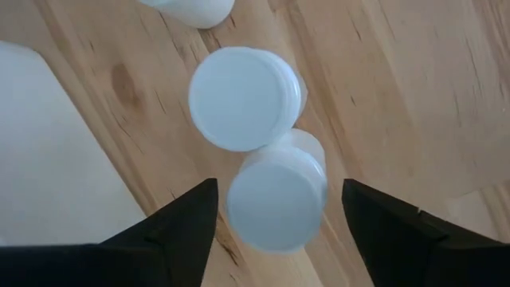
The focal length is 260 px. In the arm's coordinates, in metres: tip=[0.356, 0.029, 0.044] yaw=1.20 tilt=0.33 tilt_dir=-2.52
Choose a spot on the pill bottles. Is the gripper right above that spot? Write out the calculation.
Pill bottles: pixel (274, 195)
Spot straight below the gripper: (284, 188)
Offset right in the image ≈ -0.001 m
Offset up in the image ≈ 0.004 m
Image right, in the arm's axes = (cos(yaw), sin(yaw)) = (cos(1.20), sin(1.20)) = (0.362, 0.932)
Image up, in the arm's axes = (-sin(yaw), cos(yaw)) = (-0.932, 0.362)
Move = offset right × image right + offset up × image up = -0.001 × (0.362, 0.932) + 0.004 × (-0.932, 0.362) = (-0.004, 0.001) m
Target = tip + move = (0.356, 0.029) + (-0.004, 0.001) = (0.352, 0.030) m
Distance to move = √((-0.004)² + 0.001²) = 0.004 m
Lined up (within 0.02 m)? 0.004 < 0.02, so yes
